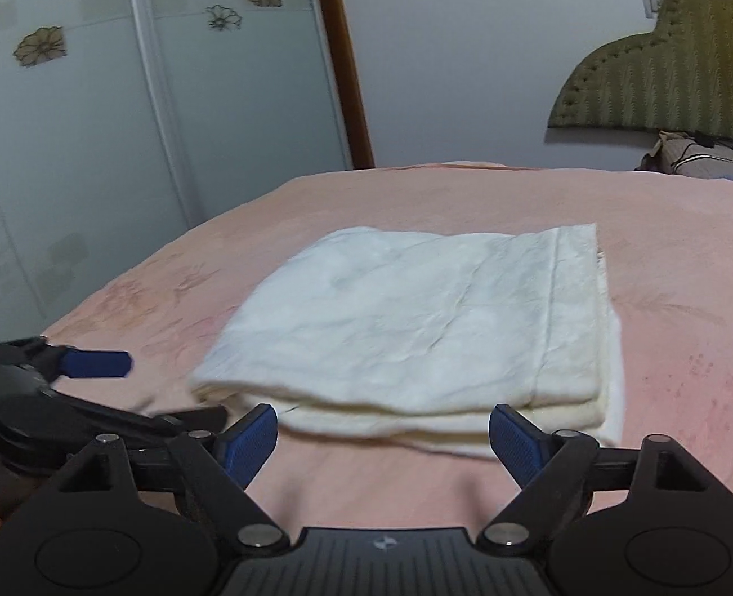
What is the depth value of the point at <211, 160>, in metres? 1.103 metres
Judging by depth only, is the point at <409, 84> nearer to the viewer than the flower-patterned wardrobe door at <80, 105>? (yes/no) No
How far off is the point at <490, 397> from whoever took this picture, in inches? 7.9 inches
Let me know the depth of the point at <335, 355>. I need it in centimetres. 26.7 centimetres
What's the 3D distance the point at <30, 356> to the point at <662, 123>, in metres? 1.544 metres
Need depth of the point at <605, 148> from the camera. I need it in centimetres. 119.5 centimetres
